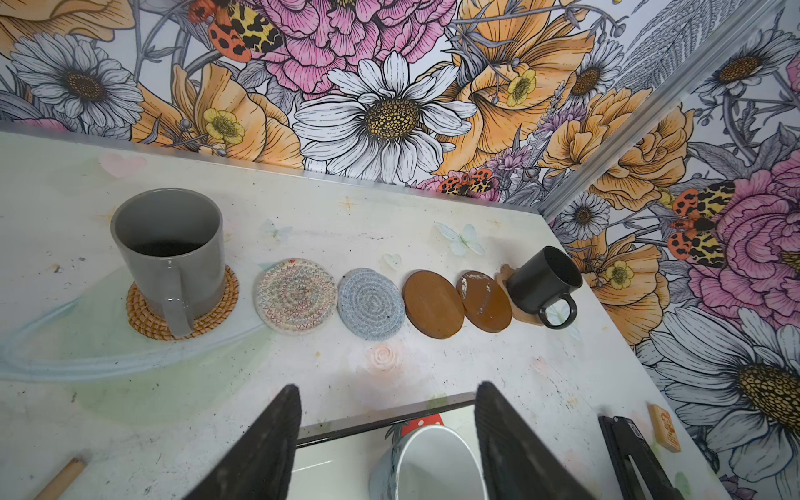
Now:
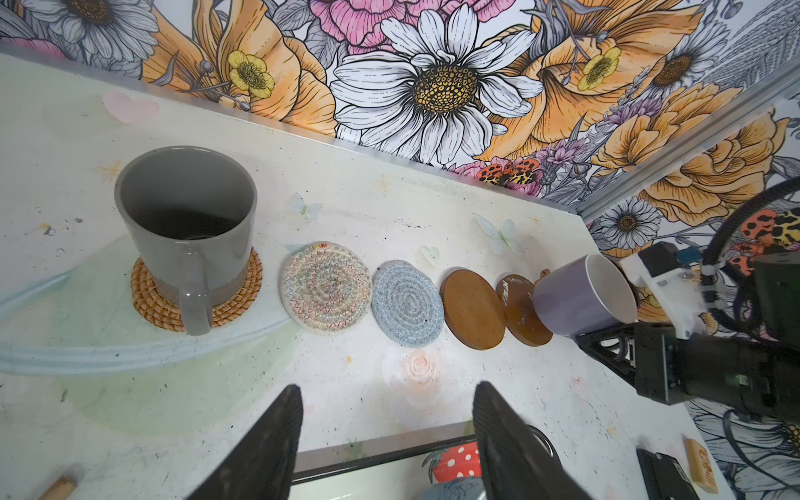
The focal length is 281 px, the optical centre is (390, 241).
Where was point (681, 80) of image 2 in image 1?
[596, 88]
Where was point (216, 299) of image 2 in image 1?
[198, 312]
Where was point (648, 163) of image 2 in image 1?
[591, 160]
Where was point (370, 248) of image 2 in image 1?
[336, 260]
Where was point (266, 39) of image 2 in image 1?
[233, 97]
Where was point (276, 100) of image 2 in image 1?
[247, 144]
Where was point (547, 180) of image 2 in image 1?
[503, 185]
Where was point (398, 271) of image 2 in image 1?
[361, 277]
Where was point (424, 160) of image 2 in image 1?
[387, 180]
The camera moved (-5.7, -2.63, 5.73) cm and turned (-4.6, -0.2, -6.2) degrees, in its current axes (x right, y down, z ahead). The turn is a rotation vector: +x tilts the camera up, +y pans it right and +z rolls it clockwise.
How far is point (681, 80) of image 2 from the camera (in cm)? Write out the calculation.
Same point in image 1: (596, 88)
Lens distortion: small, but non-square pixels can throw off triangulation
Depth by eye ≈ 49.8 cm
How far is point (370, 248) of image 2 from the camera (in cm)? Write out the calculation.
Same point in image 1: (336, 260)
Lens distortion: small
Without the rotation = (336, 260) rotated by (4.6, 0.2, 6.2) degrees = (337, 232)
Parallax in x = 337 - 370 = -33 px
Pixels from centre = 337 - 390 = -53 px
Depth = (focal length × move right - pixels from centre × move ahead) / parallax = (281 × (-5.7) - (-53) × 5.73) / (-33) = (-1601.7 - (-303.69)) / (-33) = -1298.01 / (-33) = 39.3 cm
